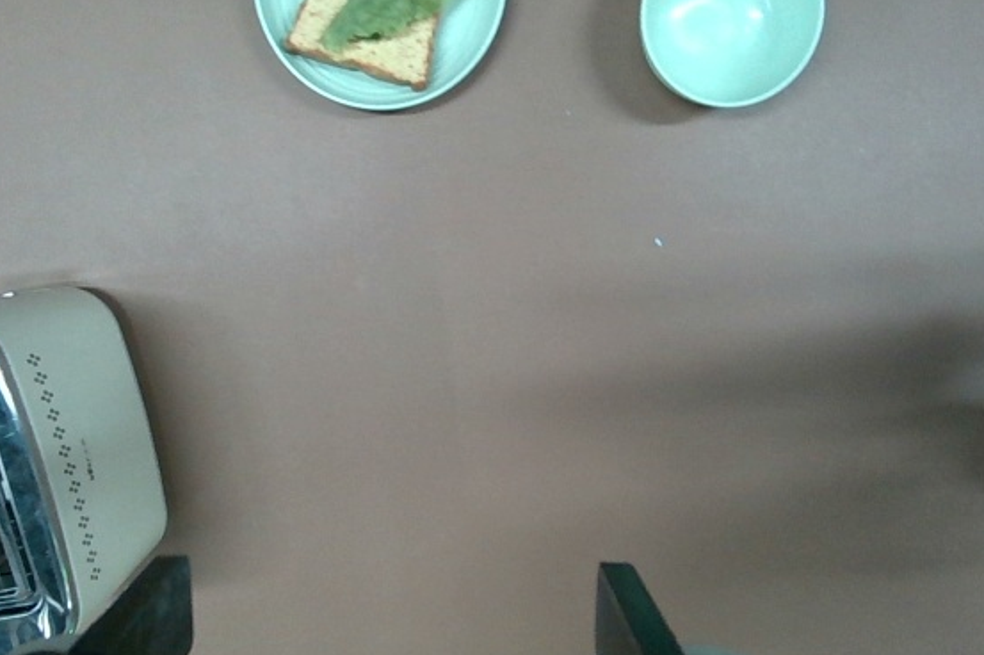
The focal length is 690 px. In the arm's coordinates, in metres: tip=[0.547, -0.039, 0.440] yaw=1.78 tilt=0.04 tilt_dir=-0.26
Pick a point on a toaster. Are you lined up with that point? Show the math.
Toaster: at (13, 465)
Going straight down, the gripper lands at: (436, 347)
Offset right in the image ~ -0.270 m
Offset up in the image ~ -0.050 m
Image right, in the arm's axes = (cos(yaw), sin(yaw)) = (cos(1.78), sin(1.78)) = (-0.208, 0.978)
Image up, in the arm's axes = (-sin(yaw), cos(yaw)) = (-0.978, -0.208)
Move = offset right * image right + offset up * image up = -0.270 * (-0.208, 0.978) + (-0.050) * (-0.978, -0.208) = (0.105, -0.254) m
Target = tip + move = (0.547, -0.039) + (0.105, -0.254) = (0.652, -0.293) m
Distance to move = sqrt(0.105**2 + (-0.254)**2) = 0.275 m
Lined up (within 0.02 m)? 0.275 >= 0.02, so no
